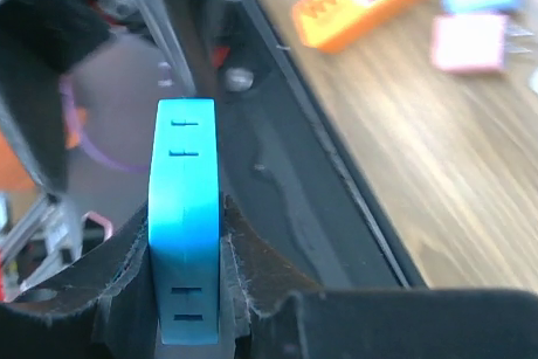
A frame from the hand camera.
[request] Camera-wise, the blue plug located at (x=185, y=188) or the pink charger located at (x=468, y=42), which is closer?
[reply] Going with the blue plug.
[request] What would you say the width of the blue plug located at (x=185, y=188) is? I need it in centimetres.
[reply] It's about 1.6 centimetres across.
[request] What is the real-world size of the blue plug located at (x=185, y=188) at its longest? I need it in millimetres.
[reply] Roughly 68 millimetres at its longest.
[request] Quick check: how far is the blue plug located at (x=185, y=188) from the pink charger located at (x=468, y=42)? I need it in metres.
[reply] Roughly 0.318 metres.
